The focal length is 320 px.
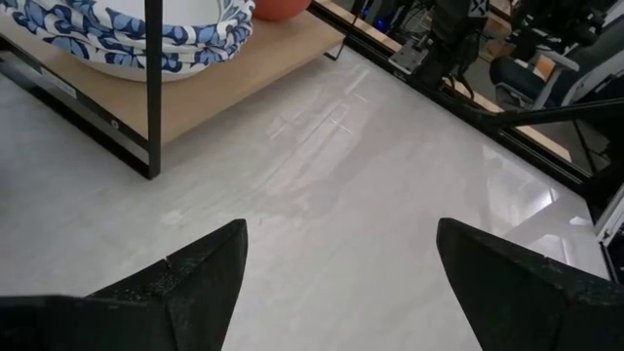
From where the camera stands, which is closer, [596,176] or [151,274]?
[151,274]

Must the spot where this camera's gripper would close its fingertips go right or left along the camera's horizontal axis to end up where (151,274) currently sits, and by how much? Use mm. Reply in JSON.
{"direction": "left", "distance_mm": 45}

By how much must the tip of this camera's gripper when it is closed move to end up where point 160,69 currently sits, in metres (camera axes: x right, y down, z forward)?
(-0.109, -0.089, 0.091)

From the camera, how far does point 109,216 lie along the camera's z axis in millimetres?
243

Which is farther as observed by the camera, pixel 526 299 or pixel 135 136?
pixel 135 136

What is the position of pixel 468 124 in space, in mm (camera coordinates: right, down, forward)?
(302, -107, 619)

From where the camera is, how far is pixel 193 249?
8.1cm

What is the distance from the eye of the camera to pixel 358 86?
54.5 cm

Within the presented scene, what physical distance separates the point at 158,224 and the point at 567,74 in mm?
2567

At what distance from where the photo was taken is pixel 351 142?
0.43m

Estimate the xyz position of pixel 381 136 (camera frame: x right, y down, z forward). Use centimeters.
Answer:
(9.9, -6.3, 47.0)

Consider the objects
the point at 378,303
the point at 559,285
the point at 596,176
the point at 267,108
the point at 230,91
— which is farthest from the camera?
the point at 596,176

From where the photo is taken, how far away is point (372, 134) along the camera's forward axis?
0.47m

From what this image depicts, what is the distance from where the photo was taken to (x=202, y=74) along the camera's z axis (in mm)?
323

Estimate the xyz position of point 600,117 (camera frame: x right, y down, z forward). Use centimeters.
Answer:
(46.5, -10.0, 51.0)

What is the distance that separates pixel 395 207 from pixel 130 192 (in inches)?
10.93

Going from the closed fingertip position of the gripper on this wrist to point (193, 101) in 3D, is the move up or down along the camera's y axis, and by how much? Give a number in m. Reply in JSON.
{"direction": "up", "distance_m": 0.090}

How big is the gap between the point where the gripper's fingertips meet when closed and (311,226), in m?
0.20

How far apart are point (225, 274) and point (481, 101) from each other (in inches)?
29.98

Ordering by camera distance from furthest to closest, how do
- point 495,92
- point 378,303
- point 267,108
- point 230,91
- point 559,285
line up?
point 495,92 > point 267,108 > point 230,91 > point 378,303 > point 559,285

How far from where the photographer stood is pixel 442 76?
1.981ft

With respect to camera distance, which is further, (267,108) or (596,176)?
(596,176)

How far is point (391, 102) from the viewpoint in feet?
1.81

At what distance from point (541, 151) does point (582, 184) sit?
0.09 m

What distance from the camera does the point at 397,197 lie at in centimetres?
39.3

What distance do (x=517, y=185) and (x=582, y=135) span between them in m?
3.30

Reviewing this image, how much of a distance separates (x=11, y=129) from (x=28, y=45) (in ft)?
0.23
